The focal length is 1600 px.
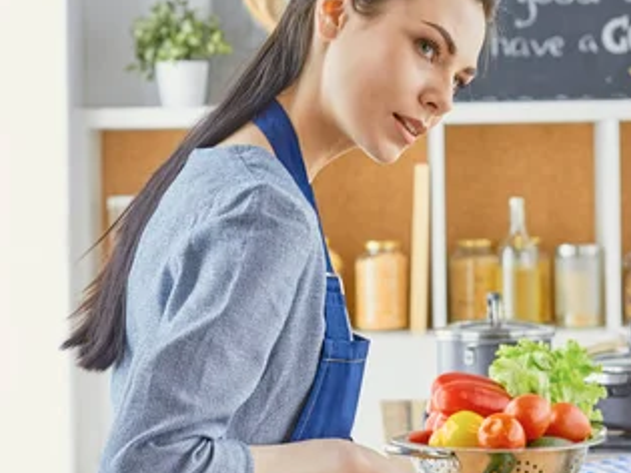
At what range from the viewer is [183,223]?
1.48 metres

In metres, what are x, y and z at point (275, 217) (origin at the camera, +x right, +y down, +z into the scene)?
(-0.04, -0.02, 1.45)

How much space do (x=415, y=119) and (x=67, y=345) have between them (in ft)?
1.52

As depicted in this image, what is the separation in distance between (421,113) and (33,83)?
3.30 metres

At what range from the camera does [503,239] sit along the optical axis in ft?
17.2

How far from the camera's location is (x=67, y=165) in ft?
15.6

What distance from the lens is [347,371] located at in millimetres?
1591

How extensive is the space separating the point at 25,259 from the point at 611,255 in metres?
1.79

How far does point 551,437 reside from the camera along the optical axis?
2.42 metres

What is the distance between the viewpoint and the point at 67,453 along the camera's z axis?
4.84 m

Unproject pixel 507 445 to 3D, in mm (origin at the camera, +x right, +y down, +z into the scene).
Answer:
(285, 311, 2366)

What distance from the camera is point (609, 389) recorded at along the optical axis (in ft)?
9.80

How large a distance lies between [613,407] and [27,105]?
2.35 metres

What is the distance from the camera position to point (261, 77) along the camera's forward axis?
171cm

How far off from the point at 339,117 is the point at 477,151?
3682 mm

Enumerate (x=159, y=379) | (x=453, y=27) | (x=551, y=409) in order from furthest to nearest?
(x=551, y=409)
(x=453, y=27)
(x=159, y=379)

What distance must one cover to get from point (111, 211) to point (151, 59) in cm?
51

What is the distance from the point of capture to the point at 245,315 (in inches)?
55.5

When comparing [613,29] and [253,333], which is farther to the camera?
[613,29]

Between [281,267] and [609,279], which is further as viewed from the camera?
[609,279]

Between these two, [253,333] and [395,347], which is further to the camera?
[395,347]

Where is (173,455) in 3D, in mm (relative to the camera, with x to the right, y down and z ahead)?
(-121, 188, 1383)

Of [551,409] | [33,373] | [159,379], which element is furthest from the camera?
[33,373]
